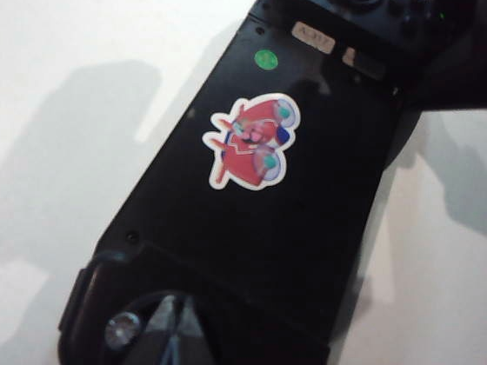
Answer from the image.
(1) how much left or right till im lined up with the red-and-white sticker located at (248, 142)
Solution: Right by 0.8 inches.
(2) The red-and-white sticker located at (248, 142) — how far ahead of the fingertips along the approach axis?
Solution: 2.7 inches.
